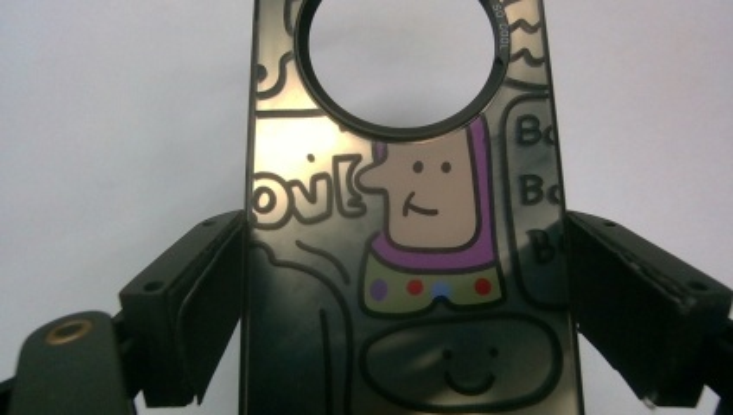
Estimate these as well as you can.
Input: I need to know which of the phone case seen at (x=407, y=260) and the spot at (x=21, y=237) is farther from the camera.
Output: spot at (x=21, y=237)
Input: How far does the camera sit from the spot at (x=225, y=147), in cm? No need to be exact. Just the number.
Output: 16
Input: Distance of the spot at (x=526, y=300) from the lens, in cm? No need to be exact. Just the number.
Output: 8
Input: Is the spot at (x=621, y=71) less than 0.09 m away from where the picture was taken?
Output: No.
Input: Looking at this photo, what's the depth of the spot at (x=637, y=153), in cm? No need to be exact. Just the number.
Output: 18
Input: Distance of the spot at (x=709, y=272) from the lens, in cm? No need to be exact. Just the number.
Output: 16
